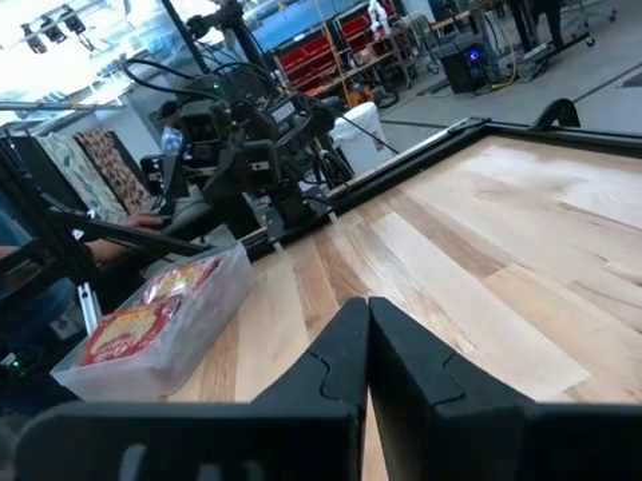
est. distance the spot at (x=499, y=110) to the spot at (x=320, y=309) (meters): 3.175
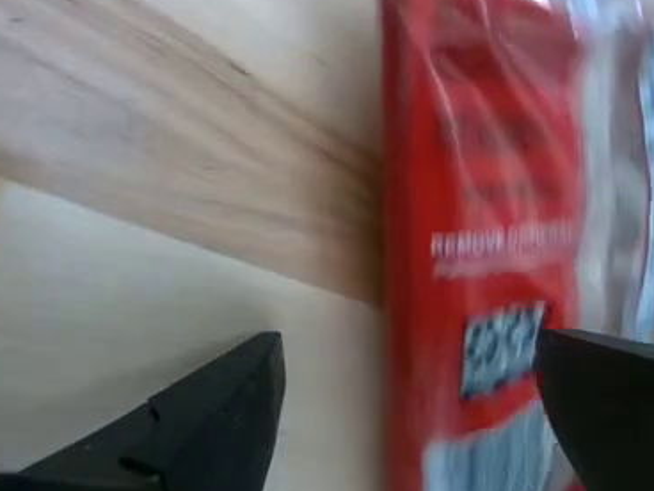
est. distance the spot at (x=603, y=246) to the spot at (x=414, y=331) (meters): 0.060
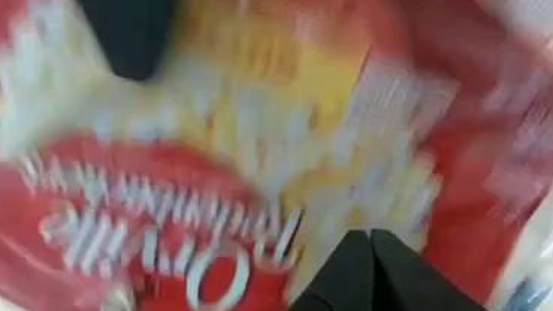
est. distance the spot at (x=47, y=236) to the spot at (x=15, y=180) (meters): 0.015
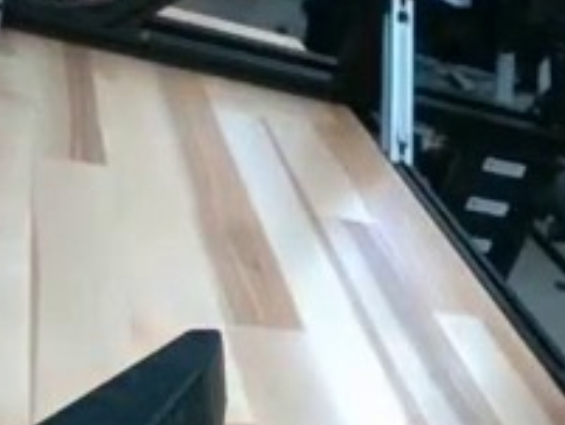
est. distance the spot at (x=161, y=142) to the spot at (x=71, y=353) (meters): 0.280
